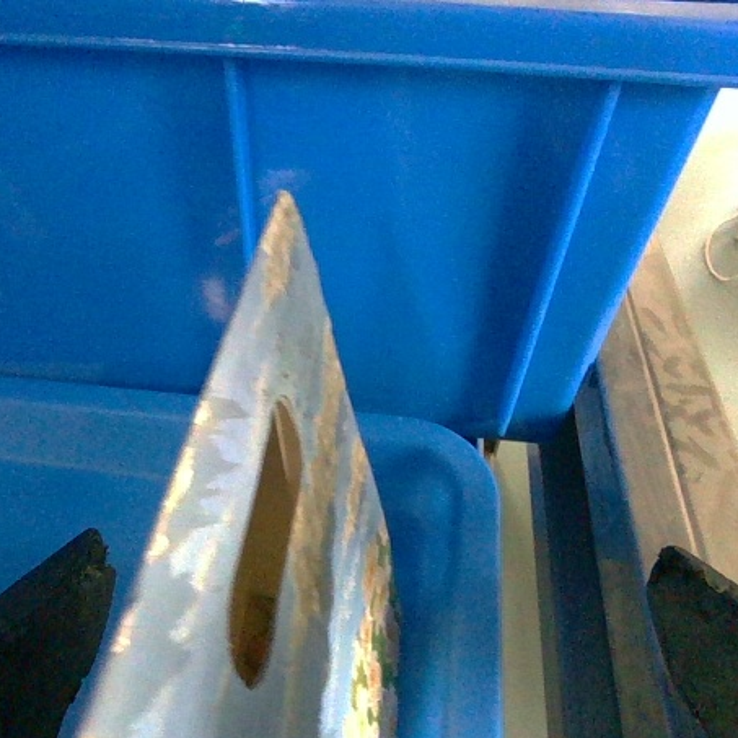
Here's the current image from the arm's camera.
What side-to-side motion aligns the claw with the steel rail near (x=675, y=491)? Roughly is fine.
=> right: 11 cm
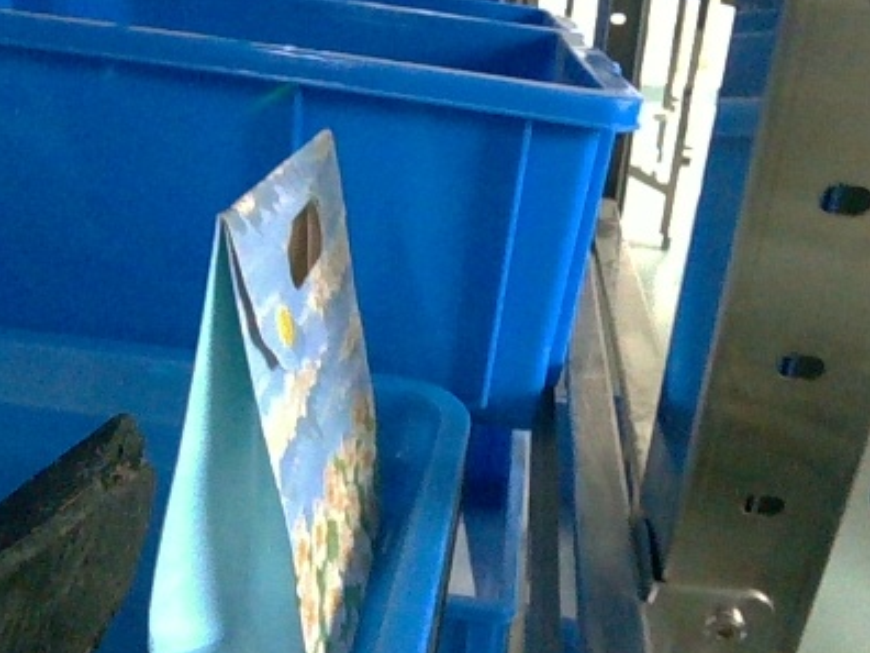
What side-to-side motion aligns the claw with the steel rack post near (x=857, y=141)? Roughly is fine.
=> right: 9 cm
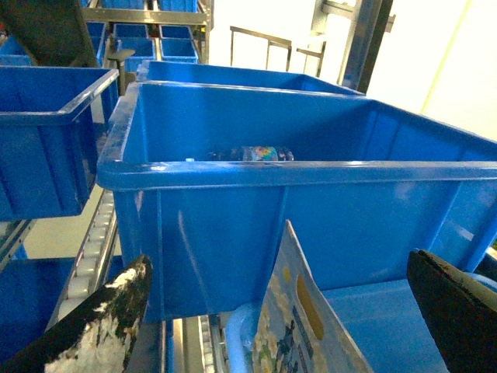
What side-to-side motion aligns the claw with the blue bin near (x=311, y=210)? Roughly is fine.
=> right: 4 cm
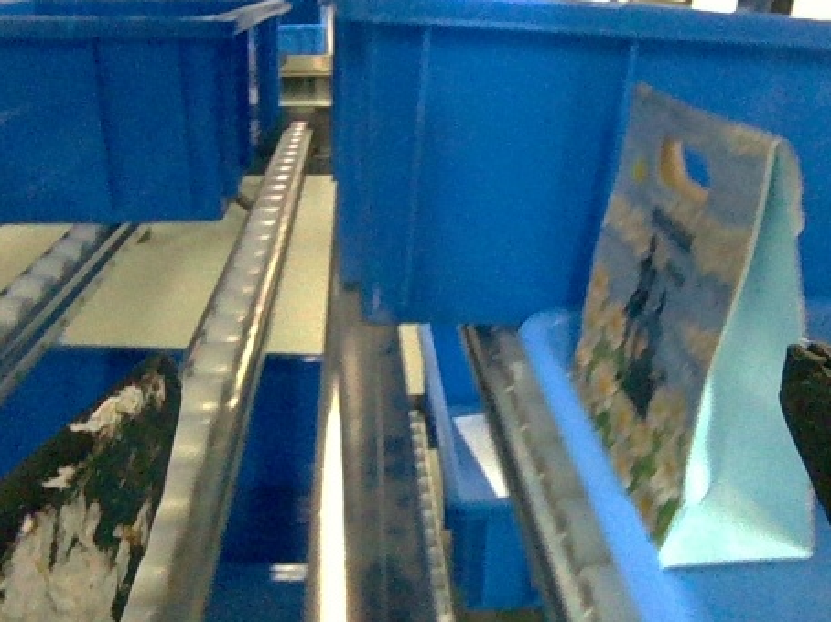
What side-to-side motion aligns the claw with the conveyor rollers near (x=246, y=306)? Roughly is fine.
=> left: 13 cm
